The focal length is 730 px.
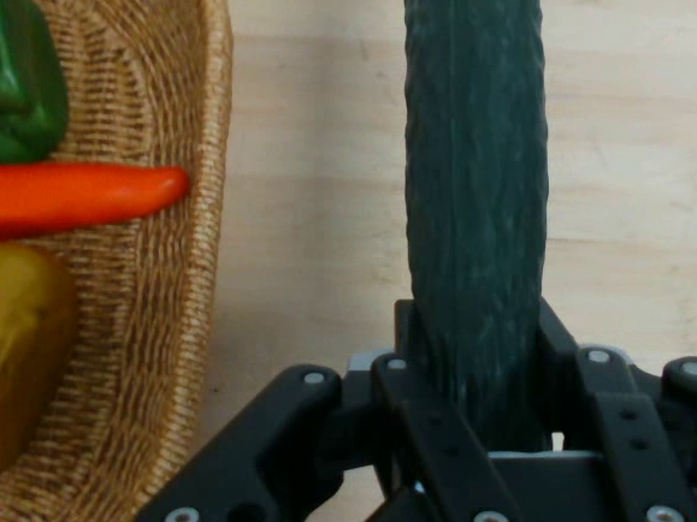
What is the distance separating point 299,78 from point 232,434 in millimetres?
253

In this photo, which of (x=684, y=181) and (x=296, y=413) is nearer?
(x=296, y=413)

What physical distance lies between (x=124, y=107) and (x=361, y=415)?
241mm

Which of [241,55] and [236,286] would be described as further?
[241,55]

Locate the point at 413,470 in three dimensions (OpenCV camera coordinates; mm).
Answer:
(10, 33, 114)

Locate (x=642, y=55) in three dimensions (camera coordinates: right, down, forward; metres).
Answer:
(0.143, -0.100, 0.355)

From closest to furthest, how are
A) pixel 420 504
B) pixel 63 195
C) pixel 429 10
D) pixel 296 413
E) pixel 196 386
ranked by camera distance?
pixel 420 504 < pixel 296 413 < pixel 429 10 < pixel 196 386 < pixel 63 195

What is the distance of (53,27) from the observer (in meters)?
0.35

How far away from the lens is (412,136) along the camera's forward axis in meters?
0.17

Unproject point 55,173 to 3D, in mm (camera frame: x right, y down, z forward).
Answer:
(-119, -36, 299)

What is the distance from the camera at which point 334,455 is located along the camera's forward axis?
144mm

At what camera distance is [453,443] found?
11.2 centimetres

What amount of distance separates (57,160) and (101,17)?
0.07 metres

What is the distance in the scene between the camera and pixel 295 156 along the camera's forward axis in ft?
1.11

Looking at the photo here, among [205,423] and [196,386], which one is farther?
[205,423]

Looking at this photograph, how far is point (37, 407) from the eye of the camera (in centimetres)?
28.1

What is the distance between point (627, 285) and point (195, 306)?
19.1cm

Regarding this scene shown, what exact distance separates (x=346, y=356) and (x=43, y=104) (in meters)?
0.16

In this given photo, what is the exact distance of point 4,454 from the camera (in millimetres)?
268

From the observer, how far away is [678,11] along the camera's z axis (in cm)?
36.3

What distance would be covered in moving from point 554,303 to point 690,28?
0.16 metres

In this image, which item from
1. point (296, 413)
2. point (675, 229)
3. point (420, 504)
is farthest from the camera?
point (675, 229)

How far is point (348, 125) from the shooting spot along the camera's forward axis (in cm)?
34.3
